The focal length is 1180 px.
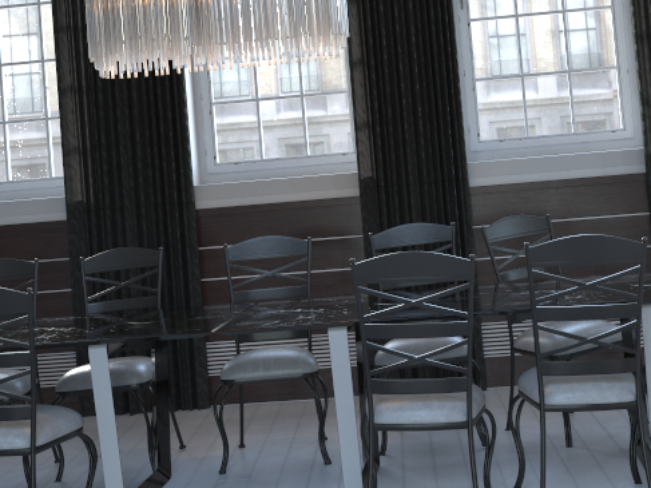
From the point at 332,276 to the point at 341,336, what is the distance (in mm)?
2219

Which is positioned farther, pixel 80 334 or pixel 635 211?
pixel 635 211

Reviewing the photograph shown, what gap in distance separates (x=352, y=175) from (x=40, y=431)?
8.79 ft

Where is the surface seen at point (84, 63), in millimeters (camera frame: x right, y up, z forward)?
(-1336, 1003, 6593)

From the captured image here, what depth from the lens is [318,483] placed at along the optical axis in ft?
16.0

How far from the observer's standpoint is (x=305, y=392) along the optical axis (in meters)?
6.61

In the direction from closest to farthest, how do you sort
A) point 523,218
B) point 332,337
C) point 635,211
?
point 332,337 → point 523,218 → point 635,211

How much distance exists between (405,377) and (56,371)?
6.44 ft

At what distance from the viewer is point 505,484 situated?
4.58 metres

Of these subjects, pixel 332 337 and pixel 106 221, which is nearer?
pixel 332 337

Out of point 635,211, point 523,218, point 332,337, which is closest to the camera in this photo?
point 332,337

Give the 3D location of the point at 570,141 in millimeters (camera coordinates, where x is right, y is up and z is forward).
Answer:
(1380, 576, 6603)

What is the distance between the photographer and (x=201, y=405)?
6633 mm

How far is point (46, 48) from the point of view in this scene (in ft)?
23.2

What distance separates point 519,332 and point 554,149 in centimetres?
106

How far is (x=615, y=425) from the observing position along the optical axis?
533 cm

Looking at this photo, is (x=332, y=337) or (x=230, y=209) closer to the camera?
(x=332, y=337)

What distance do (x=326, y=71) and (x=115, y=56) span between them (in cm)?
231

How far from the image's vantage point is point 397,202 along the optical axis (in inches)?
251

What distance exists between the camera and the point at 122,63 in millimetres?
4660

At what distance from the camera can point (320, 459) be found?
526 centimetres

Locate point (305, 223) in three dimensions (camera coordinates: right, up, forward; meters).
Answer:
(-0.11, 0.11, 6.54)

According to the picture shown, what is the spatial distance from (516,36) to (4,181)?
10.3 feet
